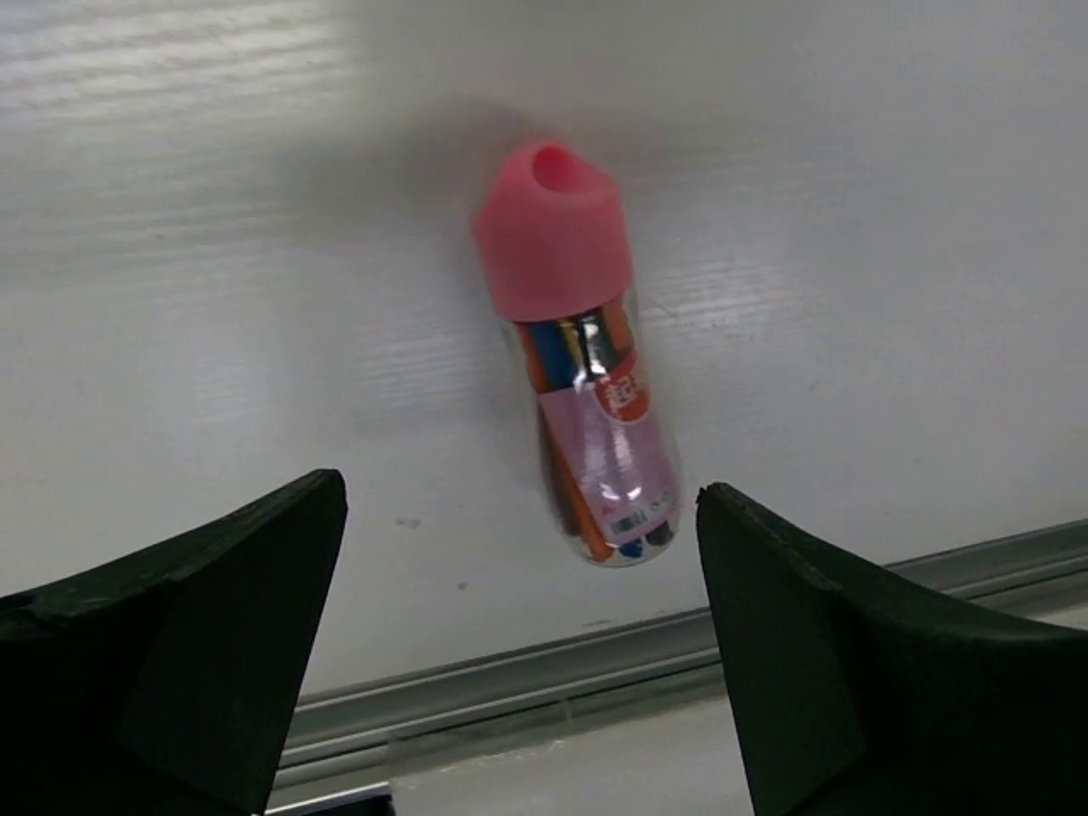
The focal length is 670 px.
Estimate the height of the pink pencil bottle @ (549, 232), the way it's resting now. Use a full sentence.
The pink pencil bottle @ (549, 232) rises 0.045 meters from the table.
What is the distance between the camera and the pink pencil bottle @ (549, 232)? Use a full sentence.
Relative to the camera, the pink pencil bottle @ (549, 232) sits at a depth of 0.169 meters.
